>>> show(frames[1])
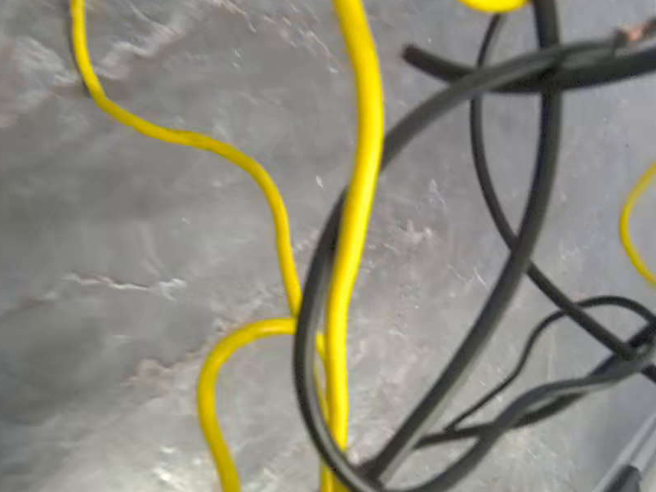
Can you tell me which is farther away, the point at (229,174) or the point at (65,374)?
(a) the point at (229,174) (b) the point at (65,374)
(a)
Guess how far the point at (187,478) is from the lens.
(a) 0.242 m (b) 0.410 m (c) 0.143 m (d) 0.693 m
(c)
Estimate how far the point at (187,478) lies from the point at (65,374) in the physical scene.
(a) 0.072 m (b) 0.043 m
(b)
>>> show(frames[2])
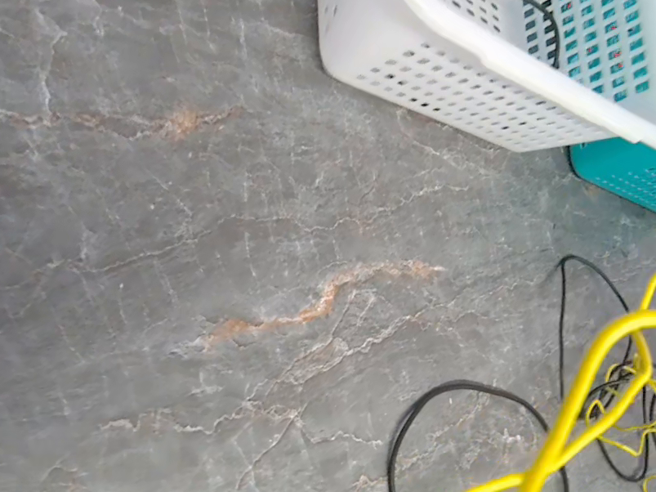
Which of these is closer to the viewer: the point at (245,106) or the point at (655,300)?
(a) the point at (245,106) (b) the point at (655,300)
(a)
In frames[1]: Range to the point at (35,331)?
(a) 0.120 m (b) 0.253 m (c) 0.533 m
(a)
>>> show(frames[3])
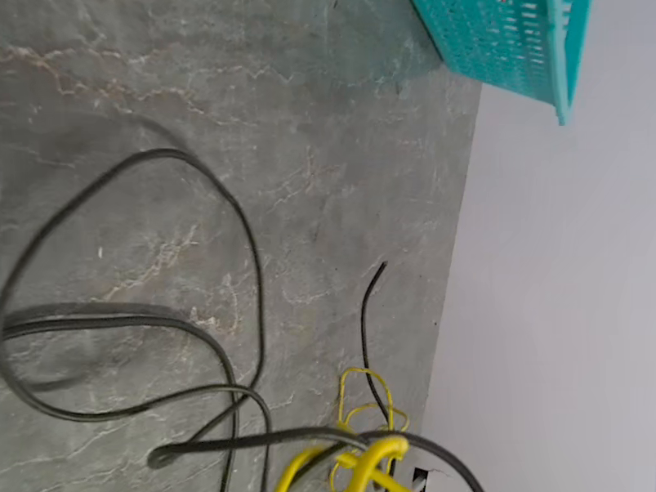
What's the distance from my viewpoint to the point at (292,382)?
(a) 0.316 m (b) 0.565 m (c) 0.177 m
(a)
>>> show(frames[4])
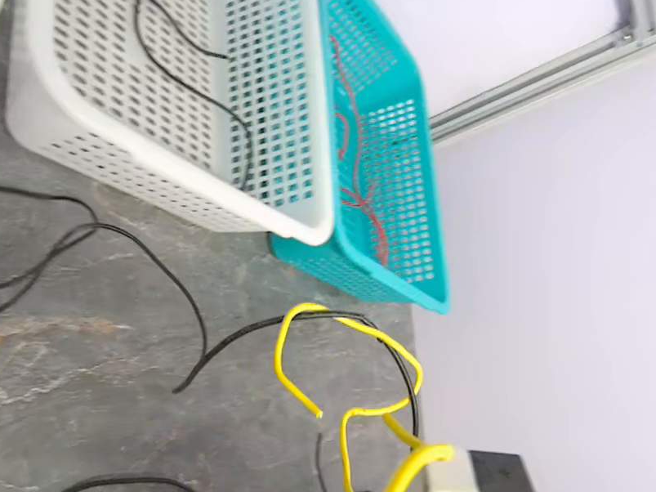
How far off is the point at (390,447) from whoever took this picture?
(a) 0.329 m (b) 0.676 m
(b)
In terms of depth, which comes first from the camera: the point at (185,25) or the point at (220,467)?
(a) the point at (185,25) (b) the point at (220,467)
(b)
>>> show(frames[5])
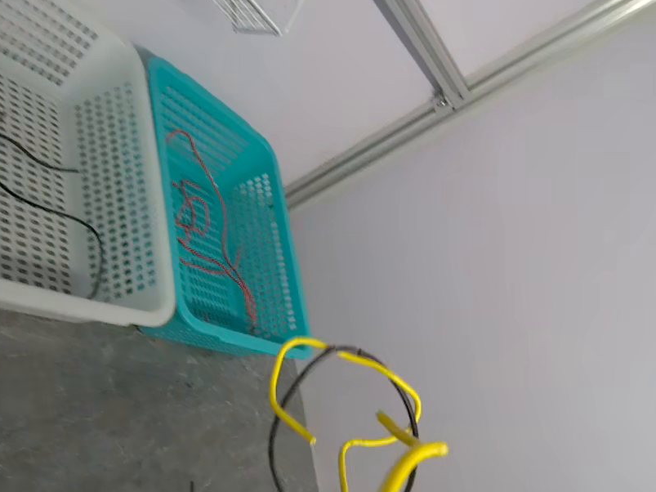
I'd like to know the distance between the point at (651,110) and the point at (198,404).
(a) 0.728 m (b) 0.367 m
(a)
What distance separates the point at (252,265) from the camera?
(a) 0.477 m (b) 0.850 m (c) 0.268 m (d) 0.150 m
(b)
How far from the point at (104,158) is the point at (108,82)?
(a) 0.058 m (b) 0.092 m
(b)
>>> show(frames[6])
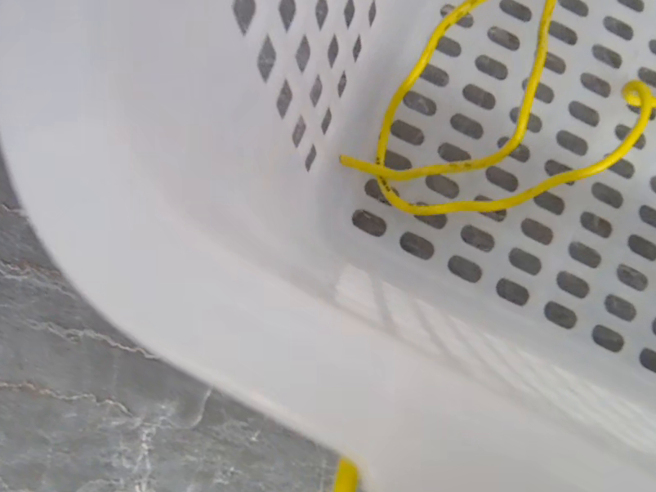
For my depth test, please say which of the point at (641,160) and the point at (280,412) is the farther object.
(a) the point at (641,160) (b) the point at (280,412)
(a)
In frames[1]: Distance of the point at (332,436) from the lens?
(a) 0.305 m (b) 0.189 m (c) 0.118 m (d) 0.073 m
(d)
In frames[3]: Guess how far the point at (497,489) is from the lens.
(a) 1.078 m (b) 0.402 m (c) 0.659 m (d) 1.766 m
(c)
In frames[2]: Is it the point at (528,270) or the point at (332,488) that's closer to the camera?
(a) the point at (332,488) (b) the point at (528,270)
(a)
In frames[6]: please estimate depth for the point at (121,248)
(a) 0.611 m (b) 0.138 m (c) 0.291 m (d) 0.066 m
(d)
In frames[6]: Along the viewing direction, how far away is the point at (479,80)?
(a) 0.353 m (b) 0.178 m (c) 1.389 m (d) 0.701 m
(b)
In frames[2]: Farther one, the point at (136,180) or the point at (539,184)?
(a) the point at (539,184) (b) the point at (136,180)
(a)
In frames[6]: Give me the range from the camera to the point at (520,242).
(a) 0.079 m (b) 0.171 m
(b)
